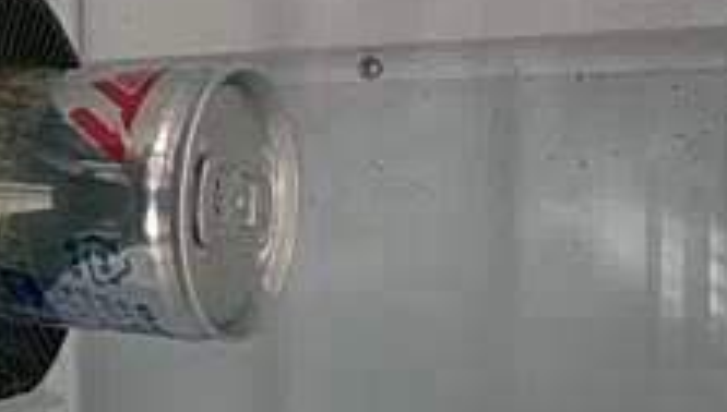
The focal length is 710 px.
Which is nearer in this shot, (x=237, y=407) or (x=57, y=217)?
(x=57, y=217)

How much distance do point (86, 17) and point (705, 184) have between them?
0.249 metres

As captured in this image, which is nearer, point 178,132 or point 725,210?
point 178,132

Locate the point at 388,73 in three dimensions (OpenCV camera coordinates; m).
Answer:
(0.009, -0.051, 0.274)

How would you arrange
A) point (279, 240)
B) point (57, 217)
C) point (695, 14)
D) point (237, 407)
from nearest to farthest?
point (57, 217) → point (279, 240) → point (695, 14) → point (237, 407)

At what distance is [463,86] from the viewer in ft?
0.884

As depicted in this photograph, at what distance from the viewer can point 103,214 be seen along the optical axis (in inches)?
4.44

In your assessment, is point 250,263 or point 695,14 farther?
point 695,14

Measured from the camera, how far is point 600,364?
265mm

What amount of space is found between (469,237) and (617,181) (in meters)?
0.056

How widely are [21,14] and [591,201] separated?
0.650 ft

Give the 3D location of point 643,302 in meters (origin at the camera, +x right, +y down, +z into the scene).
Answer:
(0.098, 0.034, 0.261)

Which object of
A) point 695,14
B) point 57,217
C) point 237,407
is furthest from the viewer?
point 237,407

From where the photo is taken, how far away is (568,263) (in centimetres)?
26.6

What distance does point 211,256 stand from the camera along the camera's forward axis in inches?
4.77

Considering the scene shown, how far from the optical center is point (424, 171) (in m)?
0.276

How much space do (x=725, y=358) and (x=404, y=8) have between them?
166mm

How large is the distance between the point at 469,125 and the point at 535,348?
0.086 m

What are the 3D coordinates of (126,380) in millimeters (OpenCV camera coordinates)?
(-105, 77, 307)

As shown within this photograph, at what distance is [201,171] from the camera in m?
0.118

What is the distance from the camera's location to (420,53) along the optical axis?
0.268m

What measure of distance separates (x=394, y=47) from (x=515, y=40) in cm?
4.4

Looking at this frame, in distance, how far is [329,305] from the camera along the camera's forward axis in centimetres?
28.8
